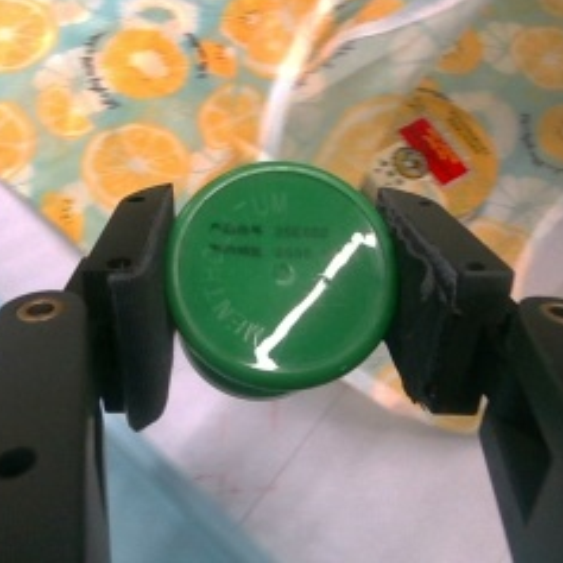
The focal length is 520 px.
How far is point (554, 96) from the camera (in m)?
0.301
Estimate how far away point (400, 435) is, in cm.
22.7
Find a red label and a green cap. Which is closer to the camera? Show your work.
Red label: pixel (431, 153), depth ~ 25.1 cm
Green cap: pixel (281, 295), depth ~ 7.8 cm
Depths: 7.8 < 25.1
Closer: green cap
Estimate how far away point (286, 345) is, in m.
0.076
